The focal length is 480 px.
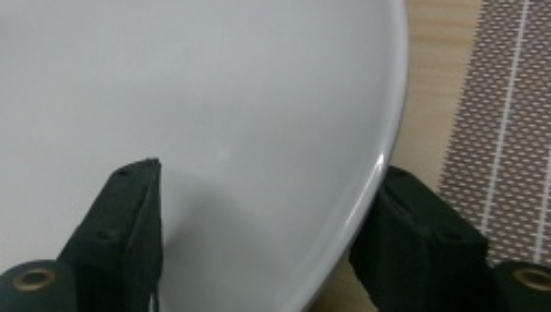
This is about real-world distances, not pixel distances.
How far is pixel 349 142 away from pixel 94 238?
0.170ft

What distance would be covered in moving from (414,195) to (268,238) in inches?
1.13

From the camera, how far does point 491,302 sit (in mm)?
69

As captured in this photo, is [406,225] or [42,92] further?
[42,92]

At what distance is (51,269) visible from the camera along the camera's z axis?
6.5cm

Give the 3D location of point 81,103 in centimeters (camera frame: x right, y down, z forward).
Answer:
(-6.3, -1.7, 14.8)

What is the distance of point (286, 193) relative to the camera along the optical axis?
0.319ft

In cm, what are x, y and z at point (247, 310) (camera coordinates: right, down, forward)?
(-0.5, 2.9, 8.8)

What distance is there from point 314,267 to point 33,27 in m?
0.147

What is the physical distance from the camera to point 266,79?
118mm

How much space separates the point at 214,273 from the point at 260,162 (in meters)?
0.026

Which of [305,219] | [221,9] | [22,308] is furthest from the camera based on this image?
[221,9]

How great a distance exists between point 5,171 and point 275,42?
9.2cm

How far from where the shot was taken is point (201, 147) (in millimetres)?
118

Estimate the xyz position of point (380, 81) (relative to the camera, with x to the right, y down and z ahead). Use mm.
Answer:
(20, -15, 96)

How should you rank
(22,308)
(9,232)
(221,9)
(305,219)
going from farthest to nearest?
(221,9)
(9,232)
(305,219)
(22,308)

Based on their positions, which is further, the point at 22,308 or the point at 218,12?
the point at 218,12

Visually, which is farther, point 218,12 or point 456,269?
point 218,12

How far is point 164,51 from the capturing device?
14.8 cm

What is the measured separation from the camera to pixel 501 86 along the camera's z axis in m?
0.151

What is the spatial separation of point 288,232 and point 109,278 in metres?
0.038

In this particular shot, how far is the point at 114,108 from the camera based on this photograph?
0.465 ft

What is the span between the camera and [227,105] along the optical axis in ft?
0.399
